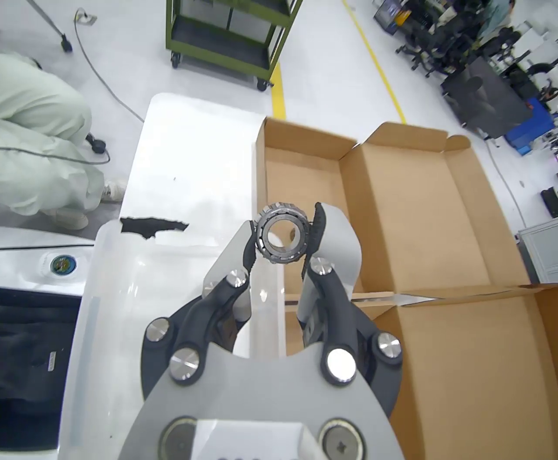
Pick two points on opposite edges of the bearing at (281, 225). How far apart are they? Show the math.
True size: about 3.7 cm
Endpoints: (277, 263), (285, 203)
Size in the image = sqrt((285 - 277)^2 + (263 - 203)^2) = 61 px
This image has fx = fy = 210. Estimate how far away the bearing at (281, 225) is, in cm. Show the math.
Distance from the camera = focal length * true size / size in the image = 210 * 3.7 / 61 = 12.7 cm
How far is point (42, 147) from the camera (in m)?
0.448
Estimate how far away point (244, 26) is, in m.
1.277
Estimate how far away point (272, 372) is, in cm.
5.7
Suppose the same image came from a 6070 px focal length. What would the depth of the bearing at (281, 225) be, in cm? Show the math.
Distance from the camera = focal length * true size / size in the image = 6070 * 3.7 / 61 = 368.2 cm
